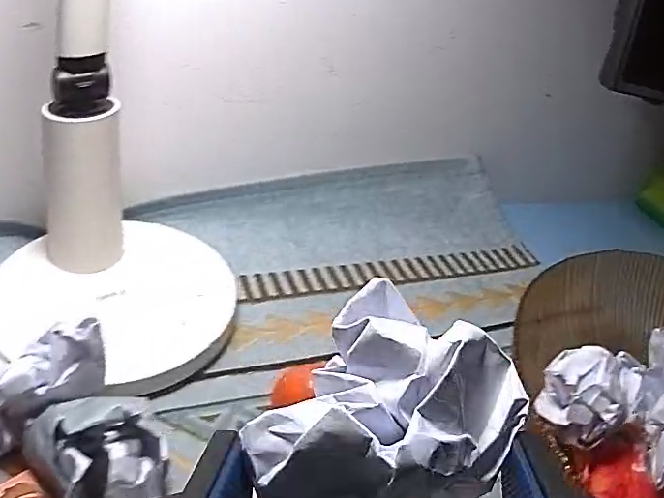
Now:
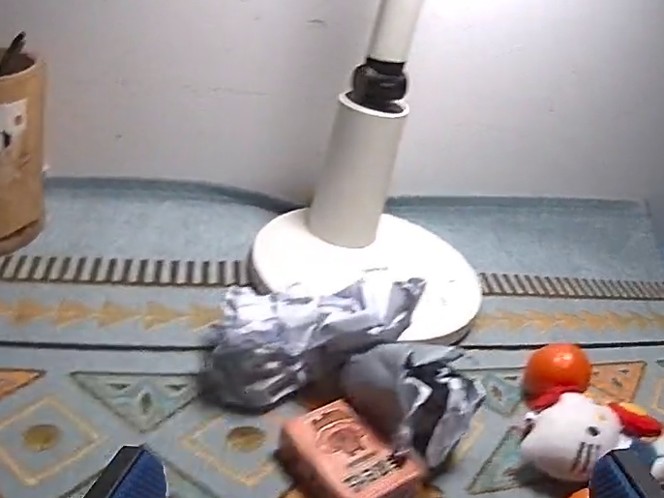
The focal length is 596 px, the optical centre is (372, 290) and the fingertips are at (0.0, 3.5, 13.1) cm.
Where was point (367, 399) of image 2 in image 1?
[42, 471]
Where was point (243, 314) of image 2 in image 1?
out of view
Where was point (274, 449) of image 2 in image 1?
out of view
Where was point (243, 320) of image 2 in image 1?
out of view
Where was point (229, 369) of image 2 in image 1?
out of view
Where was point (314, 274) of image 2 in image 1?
[32, 316]
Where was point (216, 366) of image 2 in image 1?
out of view
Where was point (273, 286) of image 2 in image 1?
out of view
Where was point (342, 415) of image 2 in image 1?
[25, 489]
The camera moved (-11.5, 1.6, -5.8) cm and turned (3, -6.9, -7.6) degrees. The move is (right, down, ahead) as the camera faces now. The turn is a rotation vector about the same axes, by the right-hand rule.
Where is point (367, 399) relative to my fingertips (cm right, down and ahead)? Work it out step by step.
In image 1: (42, 471)
Lens distortion: too large to triangulate
Estimated depth ≈ 27.1 cm
Right of the camera = (x - centre x) × depth / focal length = (367 - 372) × 27.1 / 596 = -0.2 cm
Down from the camera = (y - centre y) × depth / focal length = (399 - 290) × 27.1 / 596 = 5.0 cm
From the fingertips = (right, down, depth) - fingertips = (-0.2, 5.0, 27.1) - (0.0, 3.5, 13.1) = (-0.2, 1.5, 14.0) cm
Between the fingers? no
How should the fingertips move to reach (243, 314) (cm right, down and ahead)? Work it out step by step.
In image 1: out of view, so can't triangulate
Estimated depth ≈ 28.0 cm
Right of the camera ≈ -6.2 cm
Down from the camera ≈ 1.2 cm
From the fingertips = (right, down, depth) - fingertips = (-6.2, 1.2, 28.0) - (0.0, 3.5, 13.1) = (-6.2, -2.3, 14.9) cm
Between the fingers? no
